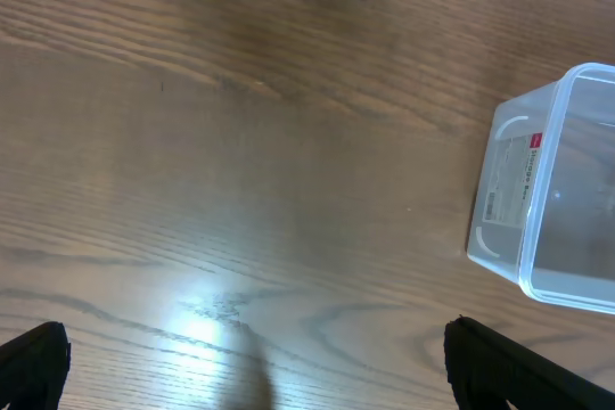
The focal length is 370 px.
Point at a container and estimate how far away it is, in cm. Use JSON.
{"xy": [551, 220], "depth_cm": 38.4}
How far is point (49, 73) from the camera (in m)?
0.348
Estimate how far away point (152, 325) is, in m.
0.369
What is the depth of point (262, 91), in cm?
35.9
